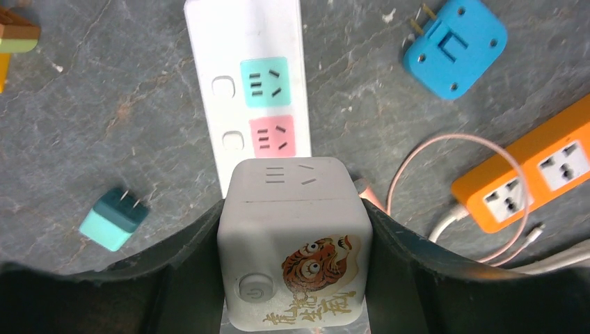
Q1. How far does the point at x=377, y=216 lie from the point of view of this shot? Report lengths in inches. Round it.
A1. It's 5 in away.

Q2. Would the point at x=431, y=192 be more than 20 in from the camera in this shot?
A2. no

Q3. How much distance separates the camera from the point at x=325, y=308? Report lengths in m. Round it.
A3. Looks like 0.12 m.

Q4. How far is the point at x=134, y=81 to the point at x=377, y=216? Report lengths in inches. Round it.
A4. My estimate is 9 in.

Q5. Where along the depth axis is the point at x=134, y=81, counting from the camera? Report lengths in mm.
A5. Maybe 247 mm.

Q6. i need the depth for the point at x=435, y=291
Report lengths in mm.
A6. 63 mm from the camera.

